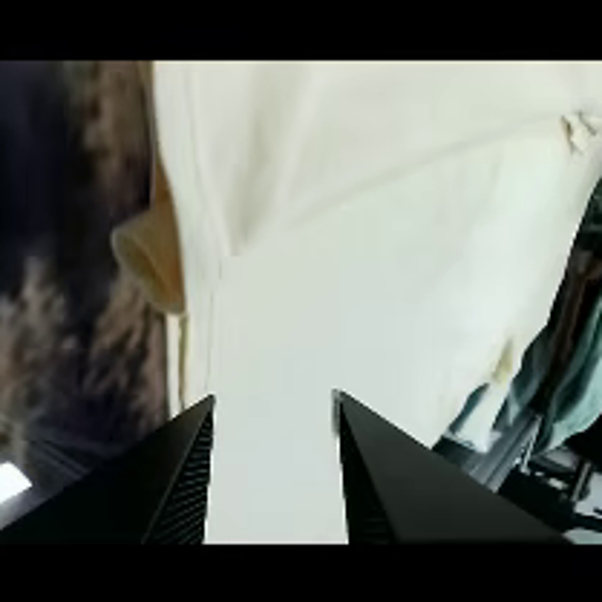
At what distance from the camera does the spot at pixel column 589, row 272 appear? No need to be exact. Tell me briefly. Answer: Close to 94 cm.
From where this photo was taken, how far away is the spot at pixel column 580, row 470? No need to be exact. Tell me briefly. Answer: Roughly 308 cm.
Depth of the spot at pixel column 600, row 298 from the viewer? No need to be exact. Tell me briefly. Answer: 95 cm, roughly.
From where this photo was taken, how far away is the spot at pixel column 465, row 419? No need to be exact. Tell me briefly. Answer: About 70 cm.
how about the spot at pixel column 589, row 470, is it farther than 200 cm from the camera
Return a boolean. Answer: True
I want to know how far the spot at pixel column 583, row 349 is from the camera. No need to be exact. Tell me briefly. Answer: 100 cm.
Quick one: depth of the spot at pixel column 545, row 396? No need to be exact. Tell me briefly. Answer: Approximately 104 cm.
